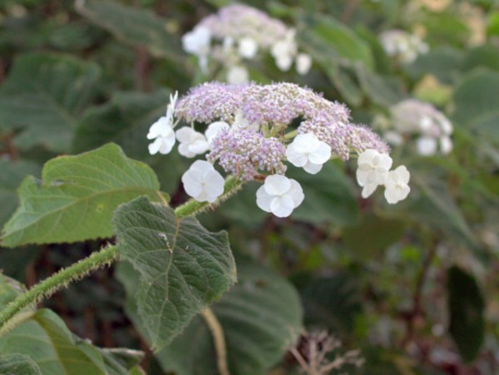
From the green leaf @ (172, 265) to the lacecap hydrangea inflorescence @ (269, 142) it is eight centimetres.
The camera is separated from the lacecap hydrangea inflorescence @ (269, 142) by fifty-five centimetres.
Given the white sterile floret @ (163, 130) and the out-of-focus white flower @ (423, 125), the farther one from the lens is the out-of-focus white flower.
